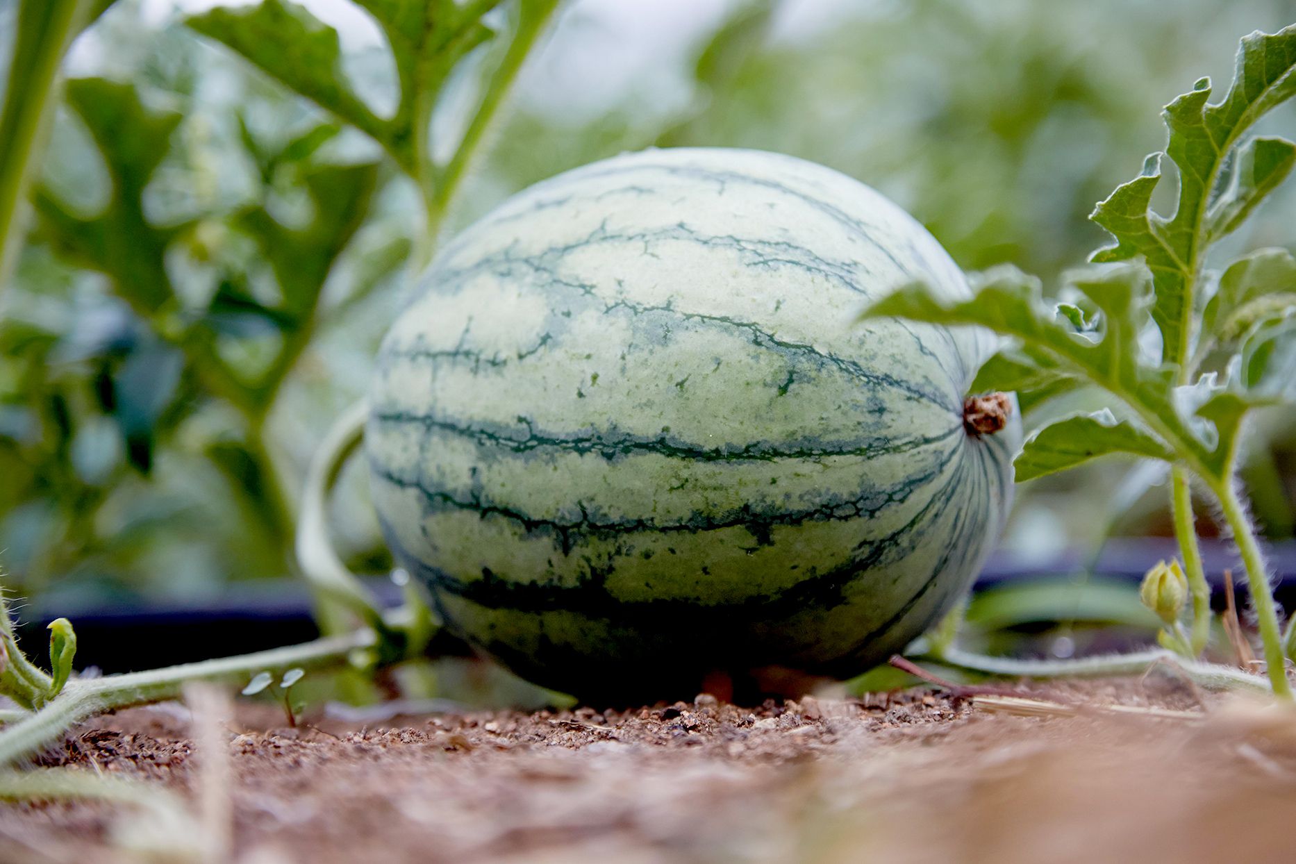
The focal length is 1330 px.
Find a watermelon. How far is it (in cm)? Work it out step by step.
Location: (686, 429)
Opposite edges: (369, 424), (1017, 434)
Apparent size = √((1017 − 369)² + (434 − 424)²) = 648 px
True size ≈ 24.3 cm
Distance = focal length × true size / apparent size = 1330 × 24.3 / 648 = 49.9 cm
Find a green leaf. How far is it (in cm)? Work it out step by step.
Location: (1076, 349)
Opposite edges: (910, 284), (1231, 439)
Apparent size = √((1231 − 910)² + (439 − 284)²) = 356 px
True size ≈ 10.9 cm
Distance = focal length × true size / apparent size = 1330 × 10.9 / 356 = 40.7 cm
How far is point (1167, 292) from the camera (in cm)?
48.5
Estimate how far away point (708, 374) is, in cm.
47.8
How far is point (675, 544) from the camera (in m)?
0.482
